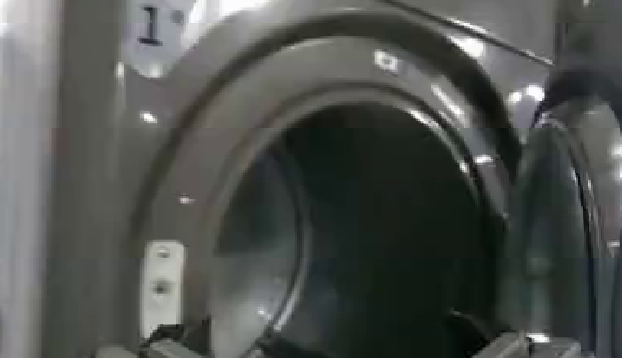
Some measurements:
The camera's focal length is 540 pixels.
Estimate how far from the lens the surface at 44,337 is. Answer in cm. About 41.8 cm.
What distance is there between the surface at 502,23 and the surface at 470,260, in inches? About 12.3 in, straight-line.
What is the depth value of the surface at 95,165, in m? Roughly 0.427 m from the viewpoint.
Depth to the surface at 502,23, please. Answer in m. I'd estimate 0.710 m.
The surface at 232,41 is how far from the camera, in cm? Its depth is about 48.6 cm.
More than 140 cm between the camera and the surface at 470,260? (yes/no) No
